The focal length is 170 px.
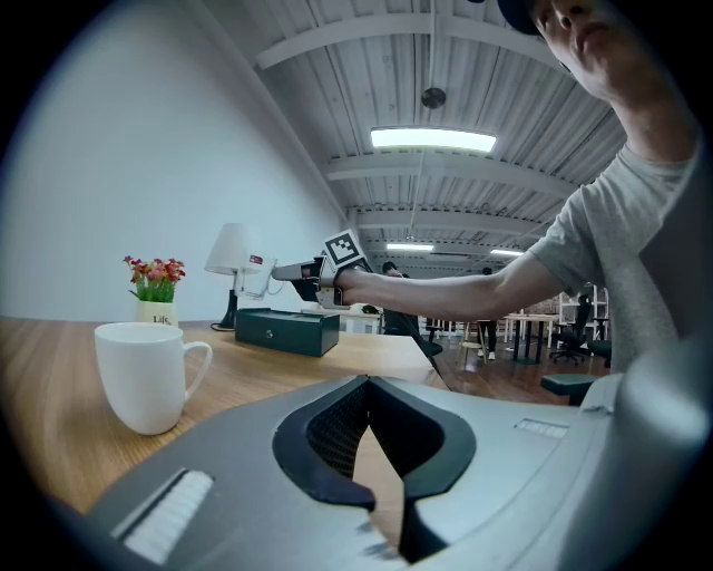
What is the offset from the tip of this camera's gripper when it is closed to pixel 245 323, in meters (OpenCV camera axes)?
(-0.286, 0.041, 0.258)

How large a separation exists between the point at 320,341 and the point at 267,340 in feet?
0.429

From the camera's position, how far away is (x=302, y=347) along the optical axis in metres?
0.346

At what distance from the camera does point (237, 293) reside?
429 mm

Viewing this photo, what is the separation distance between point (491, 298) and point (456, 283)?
0.217 feet

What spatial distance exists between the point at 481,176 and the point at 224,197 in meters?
2.631

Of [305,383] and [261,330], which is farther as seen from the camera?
[261,330]

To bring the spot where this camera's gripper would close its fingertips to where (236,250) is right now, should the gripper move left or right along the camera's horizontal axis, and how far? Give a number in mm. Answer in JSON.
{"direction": "left", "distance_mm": 376}

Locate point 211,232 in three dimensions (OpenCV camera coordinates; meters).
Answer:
(-0.894, -0.327, 0.808)

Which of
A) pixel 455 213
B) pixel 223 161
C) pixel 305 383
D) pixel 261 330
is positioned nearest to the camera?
pixel 305 383

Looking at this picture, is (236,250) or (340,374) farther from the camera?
(236,250)

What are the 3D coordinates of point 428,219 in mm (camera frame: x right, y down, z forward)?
(1289, -1229, 2831)

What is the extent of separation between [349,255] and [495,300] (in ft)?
0.868

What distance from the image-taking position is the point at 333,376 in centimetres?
25.9

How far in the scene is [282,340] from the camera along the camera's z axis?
1.153 ft

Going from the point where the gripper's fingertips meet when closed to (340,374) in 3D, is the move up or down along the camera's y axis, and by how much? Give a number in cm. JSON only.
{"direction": "down", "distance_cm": 9.8}

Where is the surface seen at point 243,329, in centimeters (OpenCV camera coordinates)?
(-28.7, 10.9, 36.8)

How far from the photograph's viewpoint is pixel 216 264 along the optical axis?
16.74 inches

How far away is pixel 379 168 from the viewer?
181.0 cm

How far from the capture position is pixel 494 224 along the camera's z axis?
2536 mm

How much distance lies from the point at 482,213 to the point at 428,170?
1751 mm

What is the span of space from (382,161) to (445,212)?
163.7 centimetres

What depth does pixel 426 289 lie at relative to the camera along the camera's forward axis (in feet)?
0.927

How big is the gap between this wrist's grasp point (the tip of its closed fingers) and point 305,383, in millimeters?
169

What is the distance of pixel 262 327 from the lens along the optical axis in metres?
0.359

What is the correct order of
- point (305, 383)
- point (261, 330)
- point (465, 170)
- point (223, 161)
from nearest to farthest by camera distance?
point (305, 383) < point (261, 330) < point (223, 161) < point (465, 170)

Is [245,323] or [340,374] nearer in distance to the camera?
[340,374]
